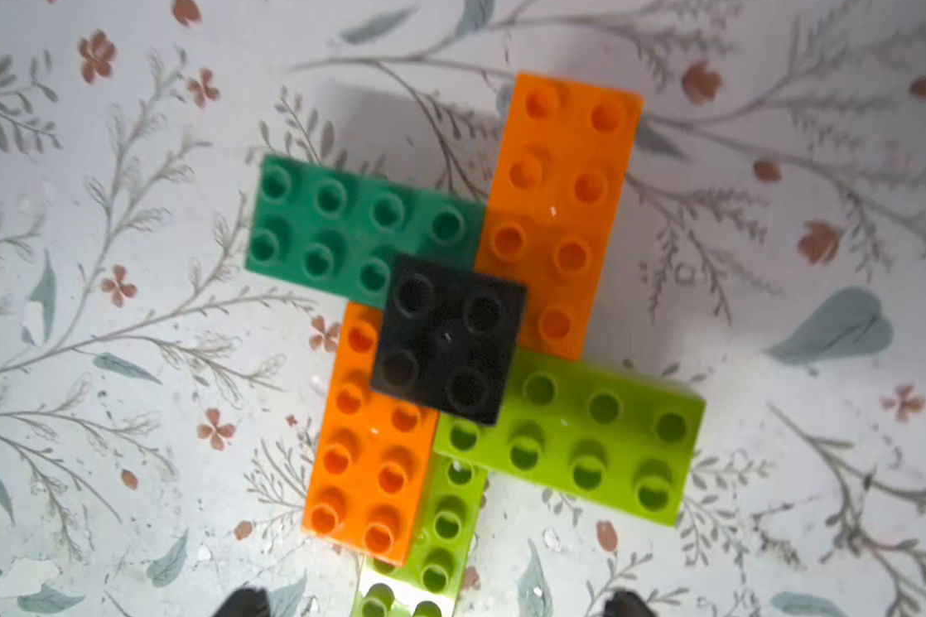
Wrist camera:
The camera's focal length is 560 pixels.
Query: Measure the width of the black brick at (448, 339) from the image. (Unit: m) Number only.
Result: 0.031
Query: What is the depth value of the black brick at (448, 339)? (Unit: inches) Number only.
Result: 5.0
